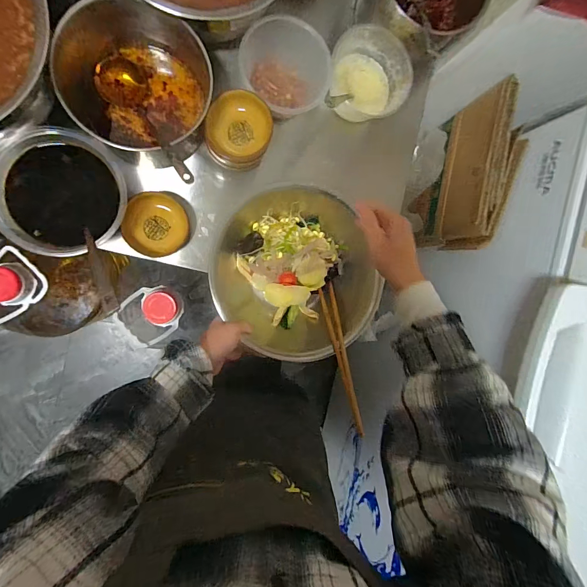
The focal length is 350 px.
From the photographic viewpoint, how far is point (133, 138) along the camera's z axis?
1.808ft

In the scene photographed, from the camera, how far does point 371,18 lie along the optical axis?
0.595 metres

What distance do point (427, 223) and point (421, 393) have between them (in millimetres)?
540

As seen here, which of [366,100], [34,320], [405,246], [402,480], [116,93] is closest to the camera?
[402,480]

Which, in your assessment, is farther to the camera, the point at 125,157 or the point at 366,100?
the point at 366,100

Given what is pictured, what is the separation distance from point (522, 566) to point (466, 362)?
171 mm

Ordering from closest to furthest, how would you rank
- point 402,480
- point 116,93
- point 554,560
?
point 554,560 < point 402,480 < point 116,93

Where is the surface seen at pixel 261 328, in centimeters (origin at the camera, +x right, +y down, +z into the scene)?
(-5.7, 6.3, 61.5)

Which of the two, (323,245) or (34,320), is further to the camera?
(34,320)

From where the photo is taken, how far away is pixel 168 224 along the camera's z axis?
0.582 metres

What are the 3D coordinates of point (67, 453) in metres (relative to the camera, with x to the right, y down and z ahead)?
(-0.217, 0.153, 0.331)

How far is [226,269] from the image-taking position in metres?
0.588

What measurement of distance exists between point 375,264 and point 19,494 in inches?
16.59

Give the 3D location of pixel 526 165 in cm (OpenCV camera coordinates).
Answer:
(43.1, -23.8, 64.0)

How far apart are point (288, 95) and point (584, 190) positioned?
504mm

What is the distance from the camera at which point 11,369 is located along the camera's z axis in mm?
1105

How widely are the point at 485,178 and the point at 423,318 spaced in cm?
41.4

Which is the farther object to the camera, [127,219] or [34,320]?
[34,320]

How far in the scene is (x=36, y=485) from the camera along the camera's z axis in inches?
11.70

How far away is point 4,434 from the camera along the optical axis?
1.101 metres

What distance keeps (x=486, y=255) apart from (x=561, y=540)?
503 millimetres

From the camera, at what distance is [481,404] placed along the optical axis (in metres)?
0.351

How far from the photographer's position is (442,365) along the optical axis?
37.7cm
